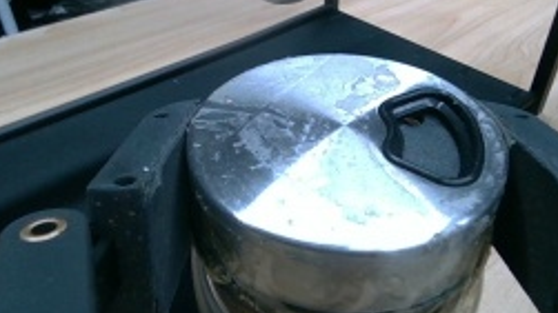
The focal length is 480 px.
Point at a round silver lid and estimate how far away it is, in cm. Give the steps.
Pixel: (347, 152)
Edge pixels: (194, 184), (503, 184)
Span in the image = 503 - 194 = 309 px
Actual span ≈ 4.8 cm
Distance = focal length * actual span / span in the image = 480 * 4.8 / 309 = 7.5 cm
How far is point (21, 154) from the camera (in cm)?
23.7
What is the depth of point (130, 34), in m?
0.37
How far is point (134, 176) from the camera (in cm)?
7.2
